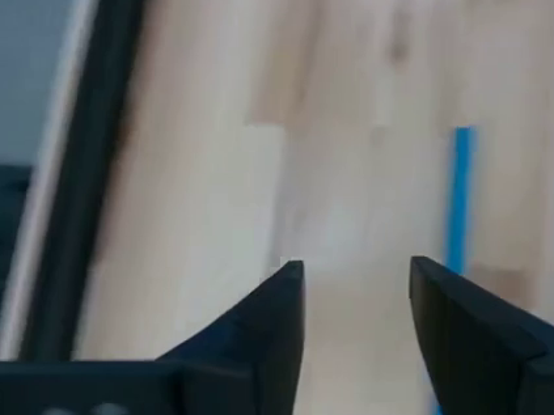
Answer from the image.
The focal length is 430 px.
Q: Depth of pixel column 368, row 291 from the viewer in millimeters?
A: 205
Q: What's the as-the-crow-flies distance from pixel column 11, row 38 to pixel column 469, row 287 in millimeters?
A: 1603
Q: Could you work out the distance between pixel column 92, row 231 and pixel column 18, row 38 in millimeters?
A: 1391
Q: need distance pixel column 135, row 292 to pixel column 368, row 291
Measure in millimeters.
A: 122
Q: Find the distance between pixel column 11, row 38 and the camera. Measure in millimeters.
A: 1345
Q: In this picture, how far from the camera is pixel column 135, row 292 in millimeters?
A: 231
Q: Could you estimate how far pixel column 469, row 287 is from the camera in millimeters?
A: 83
